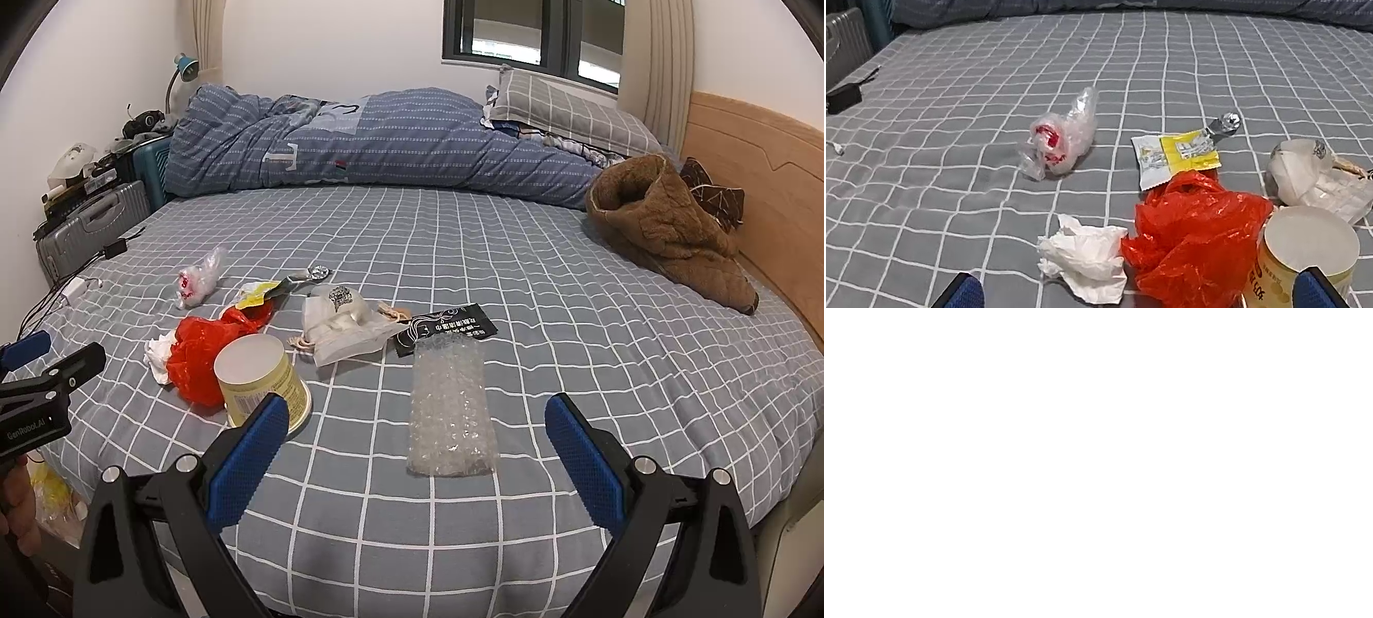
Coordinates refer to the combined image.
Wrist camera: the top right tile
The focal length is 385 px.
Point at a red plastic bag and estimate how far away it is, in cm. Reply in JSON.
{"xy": [1192, 246], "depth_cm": 22.6}
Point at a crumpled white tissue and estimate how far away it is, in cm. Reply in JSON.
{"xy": [1086, 259], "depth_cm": 26.0}
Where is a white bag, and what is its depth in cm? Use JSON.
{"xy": [1314, 173], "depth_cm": 31.6}
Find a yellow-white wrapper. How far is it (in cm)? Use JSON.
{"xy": [1175, 151], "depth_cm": 37.2}
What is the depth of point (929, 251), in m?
0.295
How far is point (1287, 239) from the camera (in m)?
0.224
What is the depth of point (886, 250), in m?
0.291
